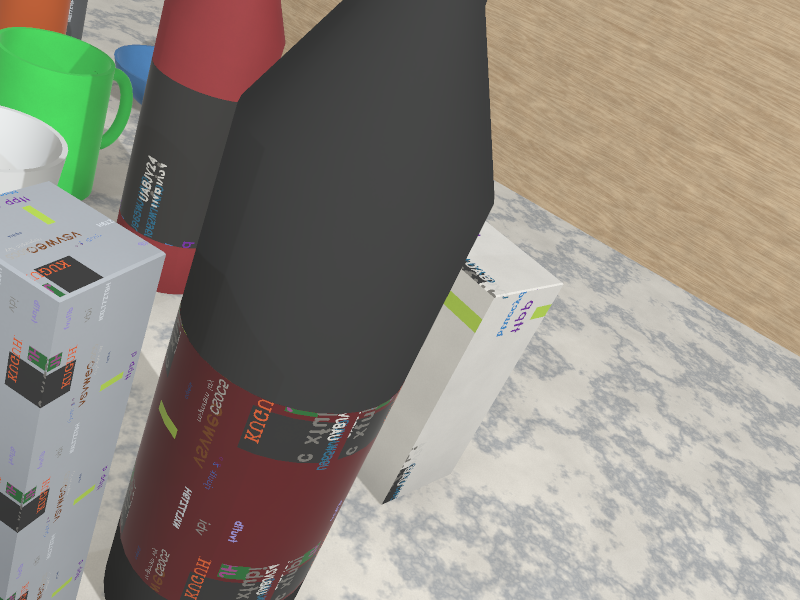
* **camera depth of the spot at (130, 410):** 42.3 centimeters
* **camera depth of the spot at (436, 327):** 38.9 centimeters
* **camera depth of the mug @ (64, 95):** 51.4 centimeters
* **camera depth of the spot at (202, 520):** 27.1 centimeters
